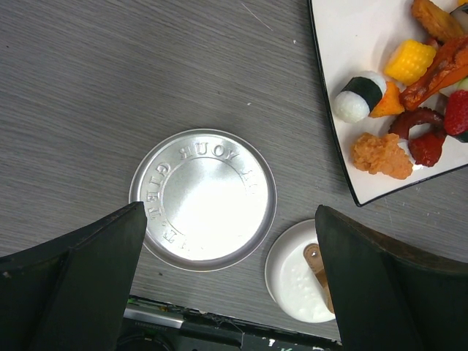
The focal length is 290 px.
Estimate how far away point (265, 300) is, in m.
0.308
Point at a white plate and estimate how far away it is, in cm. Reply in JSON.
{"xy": [358, 33], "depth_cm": 26.6}
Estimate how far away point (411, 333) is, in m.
0.072
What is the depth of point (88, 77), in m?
0.250
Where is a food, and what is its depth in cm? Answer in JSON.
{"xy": [374, 153], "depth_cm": 24.9}
